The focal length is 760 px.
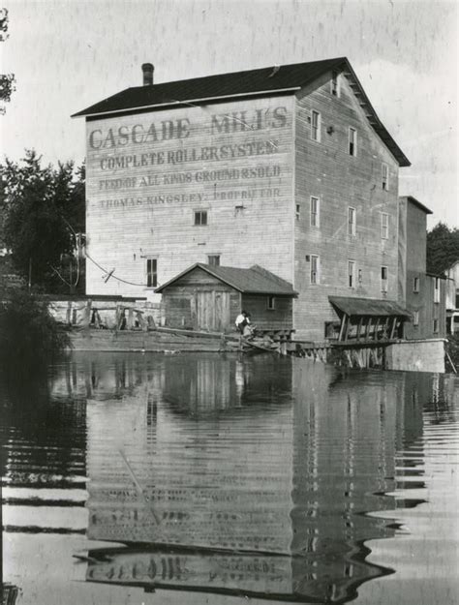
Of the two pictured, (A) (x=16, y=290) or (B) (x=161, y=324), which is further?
(B) (x=161, y=324)

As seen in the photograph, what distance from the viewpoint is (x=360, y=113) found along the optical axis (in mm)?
42156

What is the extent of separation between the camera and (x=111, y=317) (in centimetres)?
3809

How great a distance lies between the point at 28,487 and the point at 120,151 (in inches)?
1380

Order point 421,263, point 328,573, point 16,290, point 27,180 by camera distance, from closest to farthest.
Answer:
point 328,573, point 16,290, point 421,263, point 27,180

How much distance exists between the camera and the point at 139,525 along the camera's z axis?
6.15m

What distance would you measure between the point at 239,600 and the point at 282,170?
32626 millimetres

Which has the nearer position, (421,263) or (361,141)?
(361,141)

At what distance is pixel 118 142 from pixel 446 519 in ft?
120

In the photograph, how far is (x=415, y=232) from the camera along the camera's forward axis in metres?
49.9

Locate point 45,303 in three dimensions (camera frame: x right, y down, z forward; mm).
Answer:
(-5646, 30, 23203)

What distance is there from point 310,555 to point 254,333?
27.3m

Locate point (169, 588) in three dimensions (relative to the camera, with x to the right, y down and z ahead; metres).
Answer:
(-0.38, 1.84, 4.89)

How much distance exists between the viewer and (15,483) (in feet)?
24.8

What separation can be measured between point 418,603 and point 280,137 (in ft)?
108

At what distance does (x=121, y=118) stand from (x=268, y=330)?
1484 cm

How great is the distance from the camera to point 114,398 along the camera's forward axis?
15.9 metres

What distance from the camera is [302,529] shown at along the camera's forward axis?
609 cm

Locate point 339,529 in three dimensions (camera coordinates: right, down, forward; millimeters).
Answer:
(887, 1828, 6117)

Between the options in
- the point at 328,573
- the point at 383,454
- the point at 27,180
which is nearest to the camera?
the point at 328,573

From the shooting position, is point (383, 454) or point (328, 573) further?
point (383, 454)

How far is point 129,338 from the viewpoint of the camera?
3309 cm

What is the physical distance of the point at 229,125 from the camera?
37.5 meters
